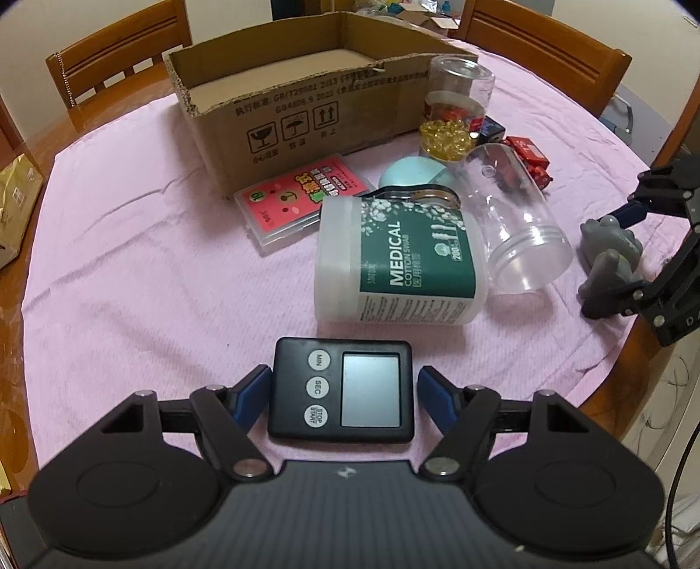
Find the distance between the spot at column 455, row 405 and the camera. [cm]
Answer:
approximately 10.2 centimetres
Find the distance between the spot at column 75, row 347 and the camera. [cm]
Answer:
approximately 15.8 centimetres
Find the distance between the spot at column 271, row 230 and the camera. [cm]
Answer:
approximately 19.2 centimetres
